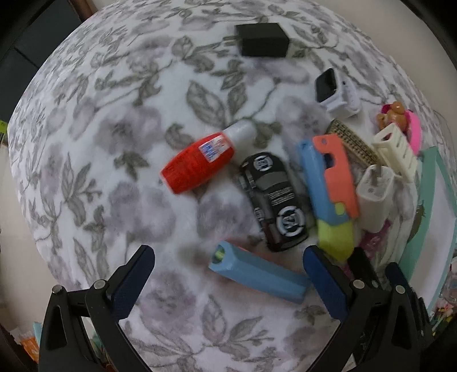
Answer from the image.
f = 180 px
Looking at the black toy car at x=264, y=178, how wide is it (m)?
Roughly 0.027 meters.
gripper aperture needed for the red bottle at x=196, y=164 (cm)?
Roughly 2.2 centimeters.
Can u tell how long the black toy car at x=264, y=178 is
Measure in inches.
Roughly 2.4 inches.
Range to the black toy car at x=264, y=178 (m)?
Roughly 0.102 meters.
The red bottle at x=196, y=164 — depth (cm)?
Roughly 10.1 centimeters.
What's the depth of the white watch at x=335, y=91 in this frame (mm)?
Roughly 94 millimeters.
